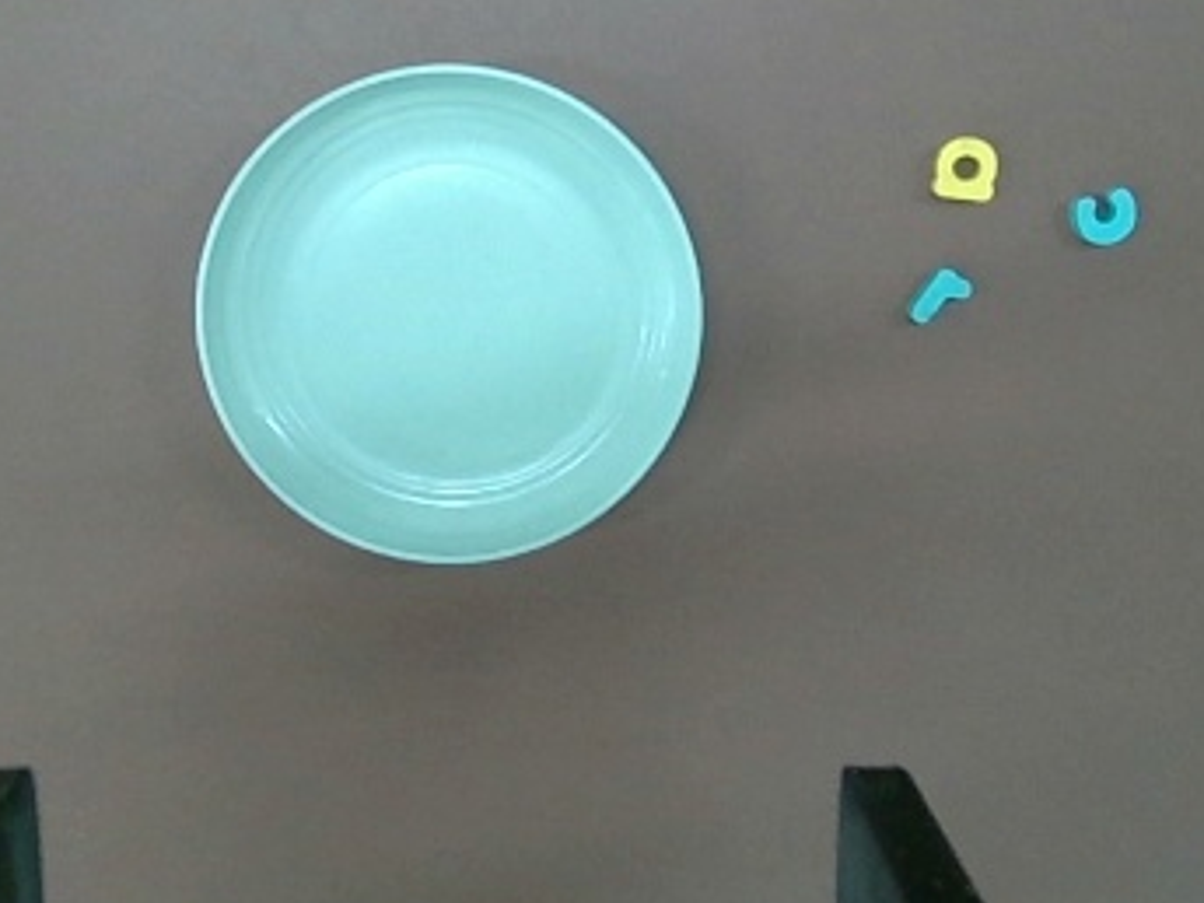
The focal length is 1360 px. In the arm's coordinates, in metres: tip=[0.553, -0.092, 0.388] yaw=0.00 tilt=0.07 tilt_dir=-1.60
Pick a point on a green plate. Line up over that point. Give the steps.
Green plate: at (449, 313)
Where the gripper would land: (505, 287)
Gap right in the picture ≈ -0.023 m
Gap up in the picture ≈ -0.010 m
Picture right, in the arm's axes = (cos(yaw), sin(yaw)) = (cos(0.00), sin(0.00)) = (1.000, 0.000)
Picture up, in the arm's axes = (-sin(yaw), cos(yaw)) = (0.000, 1.000)
Move = gap right × picture right + gap up × picture up = -0.023 × (1.000, 0.000) + (-0.010) × (0.000, 1.000) = (-0.023, -0.010) m
New position = tip + move = (0.553, -0.092) + (-0.023, -0.010) = (0.530, -0.102) m
Length of the move = √((-0.023)² + (-0.010)²) = 0.025 m
Already lined up (within 0.02 m)? 0.025 ≥ 0.02, so no
